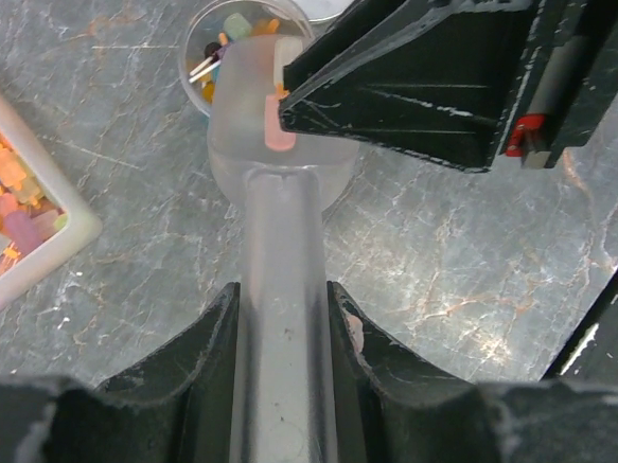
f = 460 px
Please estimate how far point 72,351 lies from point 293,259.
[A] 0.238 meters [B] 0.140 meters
A

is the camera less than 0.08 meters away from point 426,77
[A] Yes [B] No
B

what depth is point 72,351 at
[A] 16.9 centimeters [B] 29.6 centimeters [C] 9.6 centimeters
B

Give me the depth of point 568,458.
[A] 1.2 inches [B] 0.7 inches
A

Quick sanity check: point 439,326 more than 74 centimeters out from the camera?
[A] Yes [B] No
B

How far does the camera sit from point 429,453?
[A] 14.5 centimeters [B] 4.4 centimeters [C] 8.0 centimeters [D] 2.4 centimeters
B

